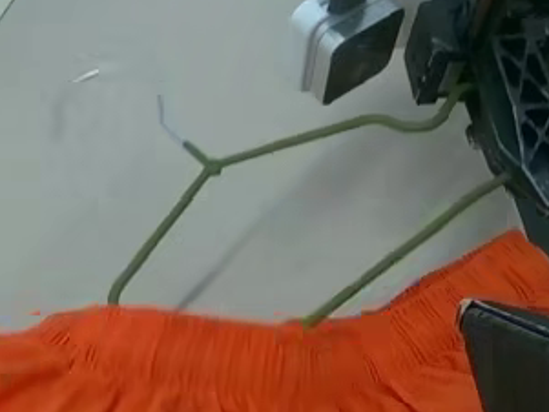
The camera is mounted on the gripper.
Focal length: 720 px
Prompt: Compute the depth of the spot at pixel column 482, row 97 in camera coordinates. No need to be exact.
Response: 32 cm

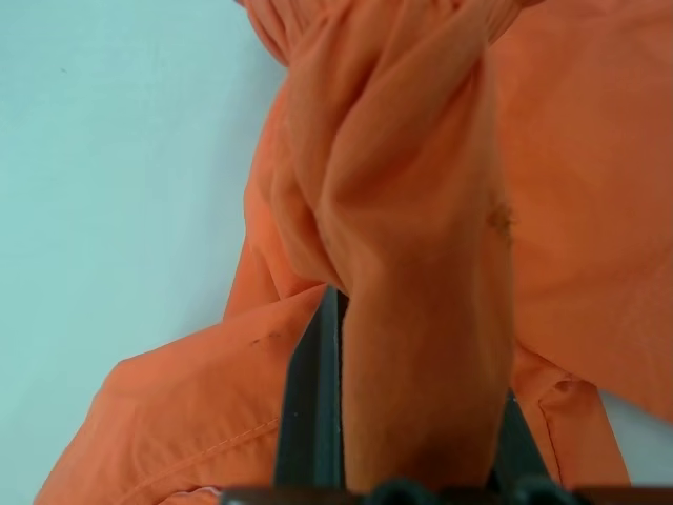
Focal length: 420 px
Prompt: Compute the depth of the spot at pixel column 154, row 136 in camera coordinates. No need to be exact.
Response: 24 cm

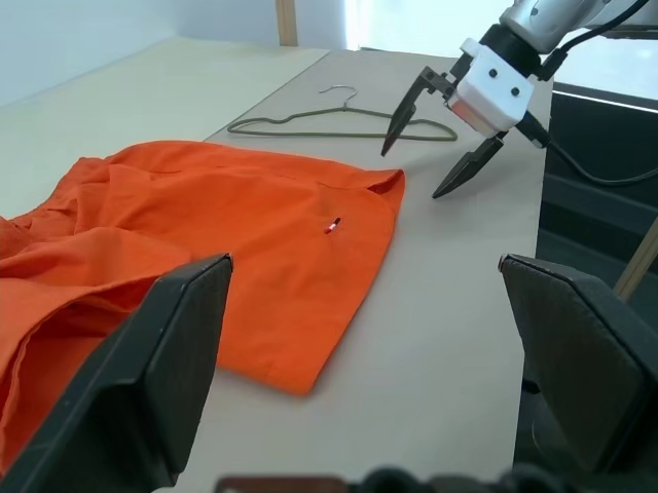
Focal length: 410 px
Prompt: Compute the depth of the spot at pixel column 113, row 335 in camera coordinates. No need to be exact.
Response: 7 cm

